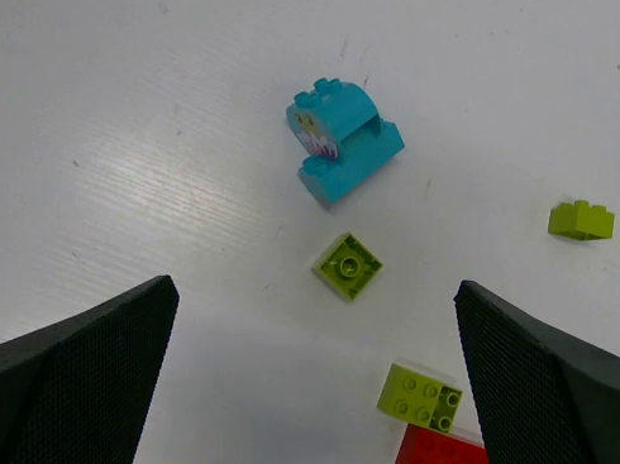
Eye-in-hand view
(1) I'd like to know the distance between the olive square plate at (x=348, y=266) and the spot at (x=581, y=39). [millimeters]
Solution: 274 millimeters
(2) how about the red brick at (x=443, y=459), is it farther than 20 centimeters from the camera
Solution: yes
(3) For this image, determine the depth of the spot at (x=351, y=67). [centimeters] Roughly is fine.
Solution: 35 centimeters
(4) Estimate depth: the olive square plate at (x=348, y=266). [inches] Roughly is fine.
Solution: 13 inches
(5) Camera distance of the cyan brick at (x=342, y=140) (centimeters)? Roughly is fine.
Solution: 30 centimeters
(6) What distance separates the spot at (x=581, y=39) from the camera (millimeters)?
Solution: 391 millimeters
